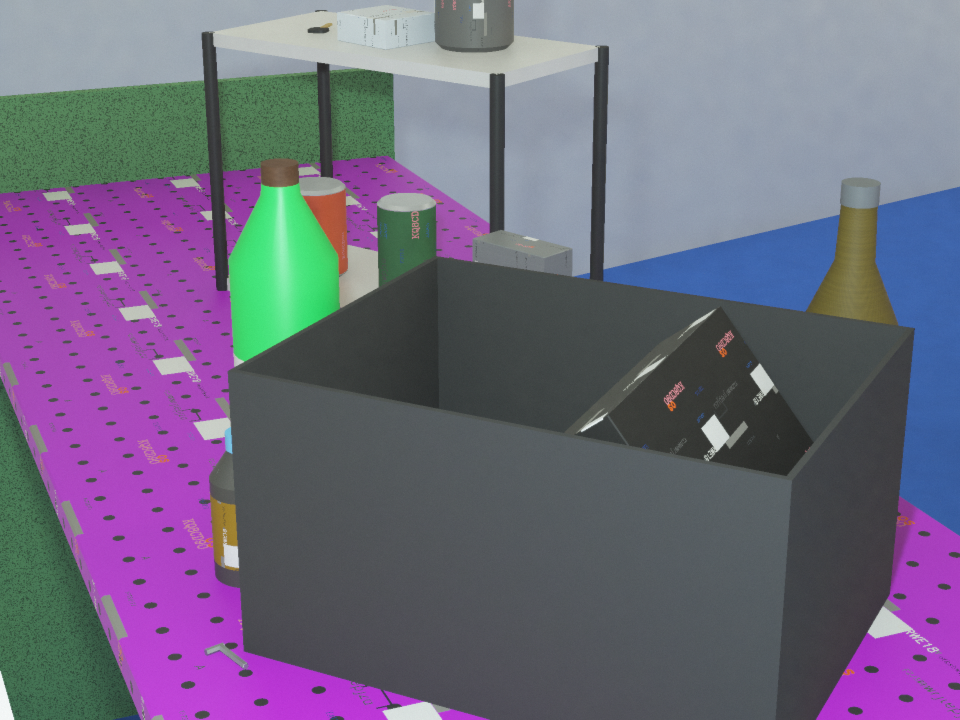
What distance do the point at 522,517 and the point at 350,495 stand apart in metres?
0.130

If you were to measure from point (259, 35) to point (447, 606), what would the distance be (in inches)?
37.82

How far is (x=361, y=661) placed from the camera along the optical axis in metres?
1.200

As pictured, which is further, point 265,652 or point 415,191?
point 415,191

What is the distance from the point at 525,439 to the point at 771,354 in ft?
0.998

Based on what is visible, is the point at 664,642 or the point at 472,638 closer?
the point at 664,642

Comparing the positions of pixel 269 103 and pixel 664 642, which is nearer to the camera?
pixel 664 642

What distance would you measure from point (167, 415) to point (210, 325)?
10.43 inches

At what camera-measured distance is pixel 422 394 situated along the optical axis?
1.431 metres

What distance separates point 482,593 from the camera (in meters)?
1.133

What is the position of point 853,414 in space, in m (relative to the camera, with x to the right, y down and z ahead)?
(0.245, 0.036, 1.118)

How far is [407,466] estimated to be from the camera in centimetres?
112.8

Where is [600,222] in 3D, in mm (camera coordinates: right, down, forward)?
(135, -154, 1912)

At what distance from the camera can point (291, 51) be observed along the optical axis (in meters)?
1.866

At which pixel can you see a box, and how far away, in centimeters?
(386,27), 182.4 centimeters

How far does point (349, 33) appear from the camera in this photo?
186.8cm

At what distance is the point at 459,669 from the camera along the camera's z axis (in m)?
1.162

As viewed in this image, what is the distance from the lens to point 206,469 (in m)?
1.553
